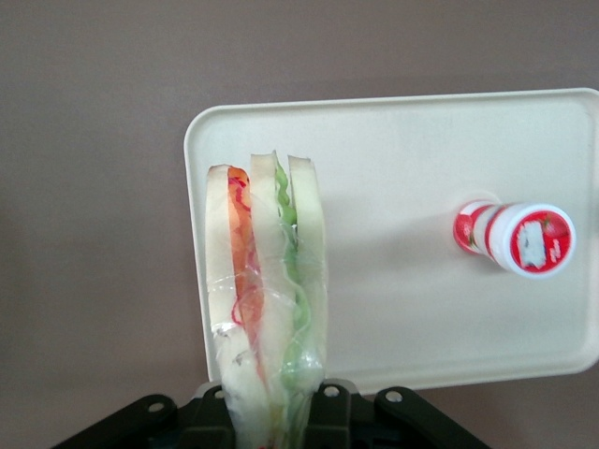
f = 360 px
From the camera, how far is the surface at (244, 255)? Give it in m. Use a full sentence.
Answer: The range from the camera to the surface at (244, 255) is 0.123 metres.
what depth is the surface at (414, 147) at
Give it in m. Use a full sentence.
Answer: Judging by eye, the surface at (414, 147) is 0.312 metres from the camera.
How far from the camera would you say the surface at (284, 213) is? Give it in m. Use a full sentence.
Answer: Judging by eye, the surface at (284, 213) is 0.133 metres from the camera.
the surface at (546, 361) or the surface at (401, 20) nearer to camera
Use a full sentence.
Answer: Of the surface at (546, 361) and the surface at (401, 20), nearest the camera position is the surface at (401, 20).
From this vantage point, how far off is the surface at (584, 406)? Give it in m. Use a full sentence.
Answer: The camera sees the surface at (584, 406) at a depth of 0.362 metres.
